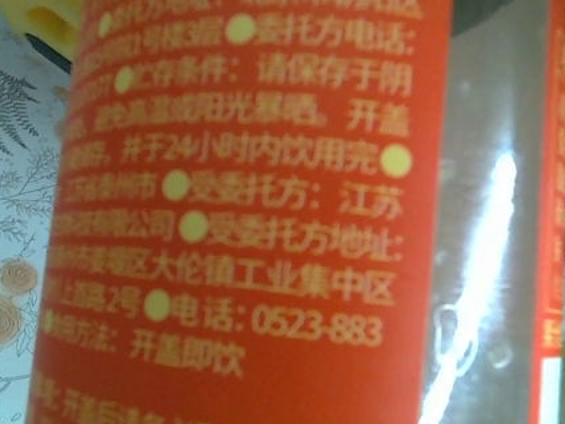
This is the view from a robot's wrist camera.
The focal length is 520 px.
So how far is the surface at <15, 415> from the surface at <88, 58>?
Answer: 31.3 cm or so.
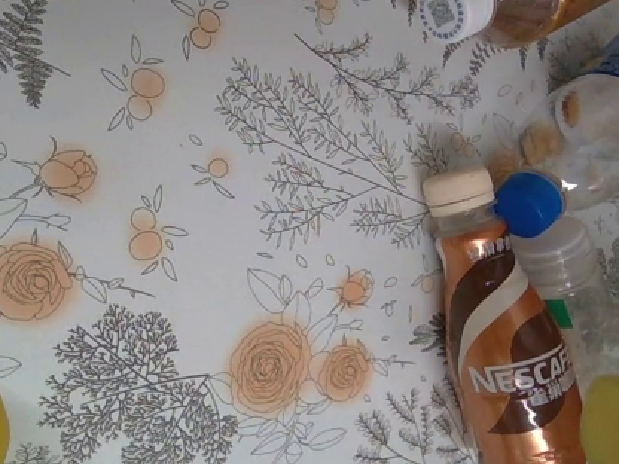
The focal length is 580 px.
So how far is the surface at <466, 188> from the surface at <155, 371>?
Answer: 16.0 cm or so.
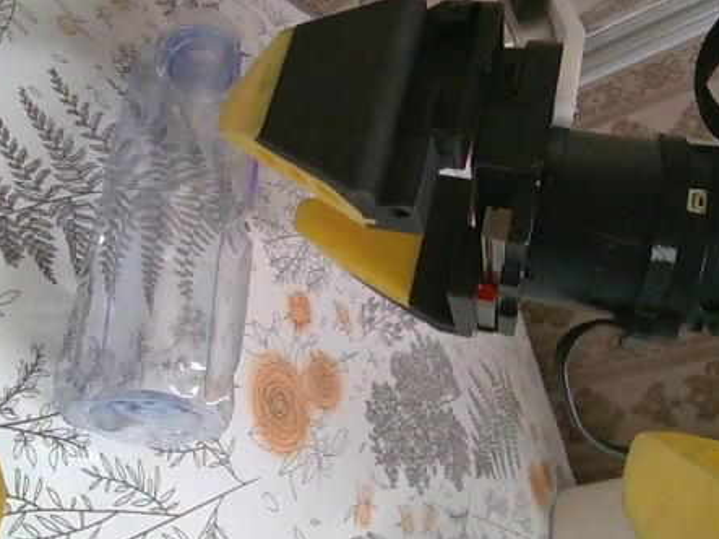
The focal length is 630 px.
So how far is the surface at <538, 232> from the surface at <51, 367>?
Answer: 15.5 cm or so.
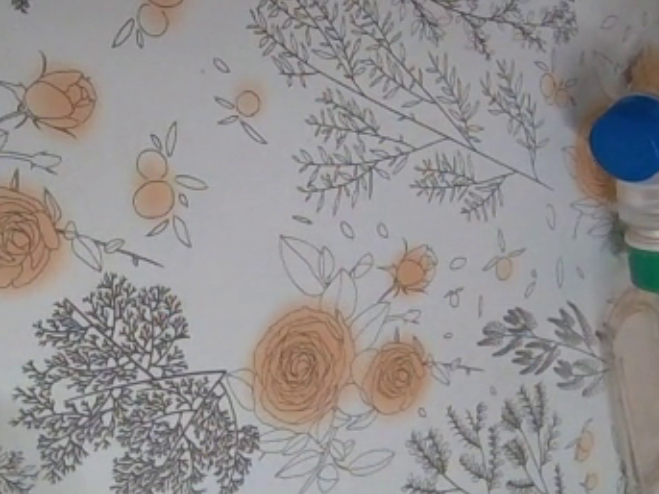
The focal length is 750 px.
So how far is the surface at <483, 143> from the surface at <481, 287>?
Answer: 5.6 cm or so.
